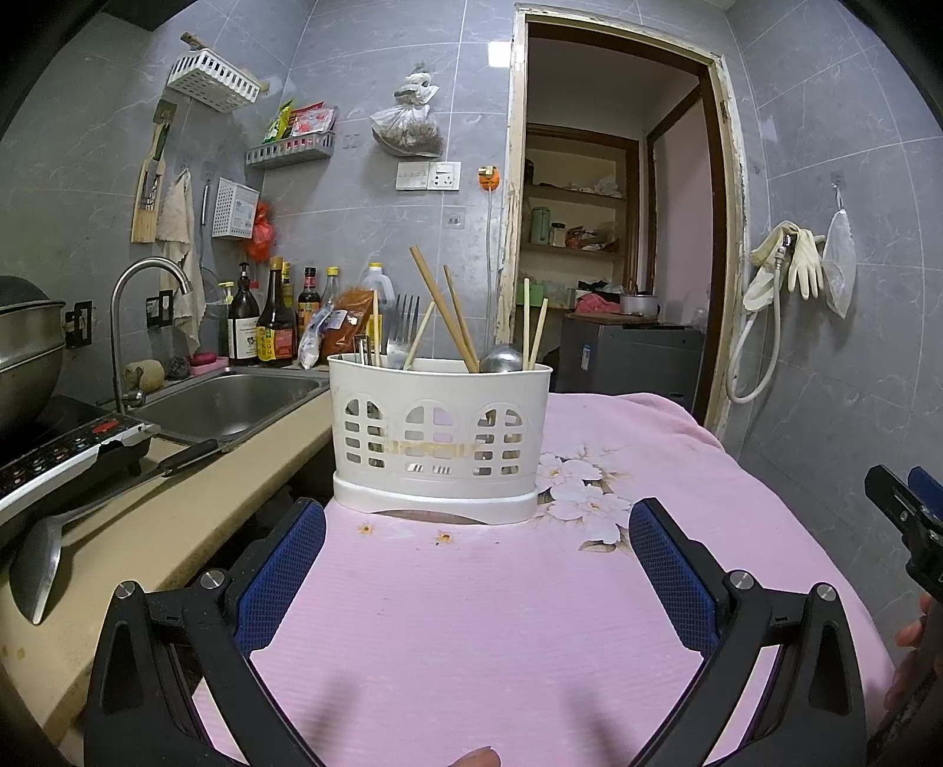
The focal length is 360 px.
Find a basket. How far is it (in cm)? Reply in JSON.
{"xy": [434, 435], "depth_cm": 27.1}
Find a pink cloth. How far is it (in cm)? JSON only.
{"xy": [424, 643], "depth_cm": 16.8}
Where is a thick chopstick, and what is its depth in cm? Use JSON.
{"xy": [470, 360], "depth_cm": 30.1}
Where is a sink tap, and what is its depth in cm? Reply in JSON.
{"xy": [184, 283], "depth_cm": 44.0}
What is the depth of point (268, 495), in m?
0.309
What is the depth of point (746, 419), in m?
0.920
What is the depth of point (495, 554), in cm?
25.2
